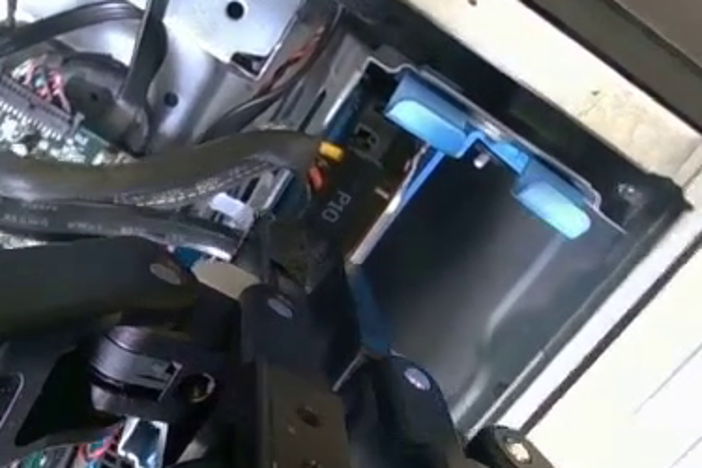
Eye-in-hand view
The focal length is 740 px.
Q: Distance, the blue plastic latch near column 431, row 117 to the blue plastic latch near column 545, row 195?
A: 29 millimetres
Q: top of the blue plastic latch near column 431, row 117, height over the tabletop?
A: 155 millimetres
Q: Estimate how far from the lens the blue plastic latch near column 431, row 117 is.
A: 142 millimetres
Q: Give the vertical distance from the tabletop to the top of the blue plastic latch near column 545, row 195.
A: 158 millimetres
